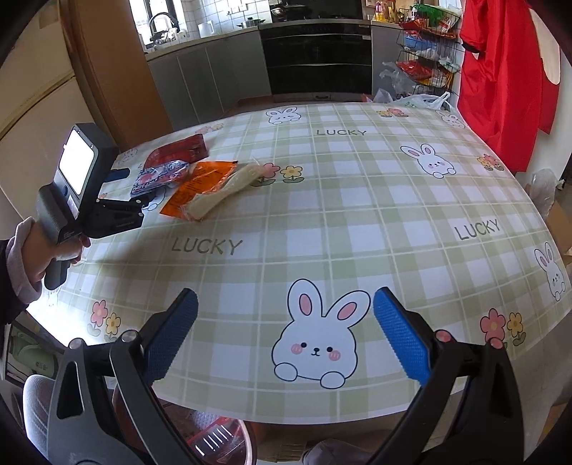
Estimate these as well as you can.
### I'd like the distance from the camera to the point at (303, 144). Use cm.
Approx. 35.6 cm

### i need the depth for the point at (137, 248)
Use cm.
Approx. 25.8 cm

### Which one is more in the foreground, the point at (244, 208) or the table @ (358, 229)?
The table @ (358, 229)

